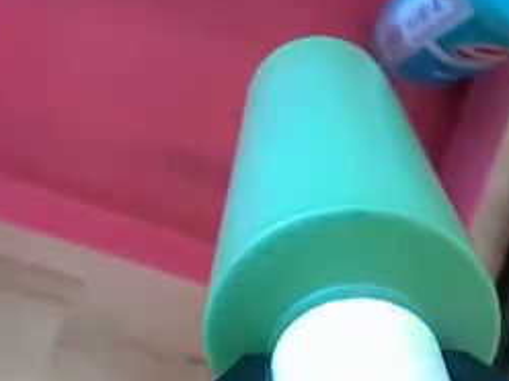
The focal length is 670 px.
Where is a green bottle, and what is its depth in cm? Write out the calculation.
Position in the image: (354, 289)
Edges: (207, 358), (463, 232)
Span in pixels = √((463 − 207)² + (358 − 232)²) = 285 px
Actual span ≈ 4.4 cm
Depth = focal length × actual span / span in pixels = 670 × 4.4 / 285 = 10.3 cm
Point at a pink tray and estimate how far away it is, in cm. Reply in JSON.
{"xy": [56, 33], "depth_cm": 30.6}
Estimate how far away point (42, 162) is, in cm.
31.3
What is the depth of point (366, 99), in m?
0.154
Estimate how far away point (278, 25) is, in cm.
31.6
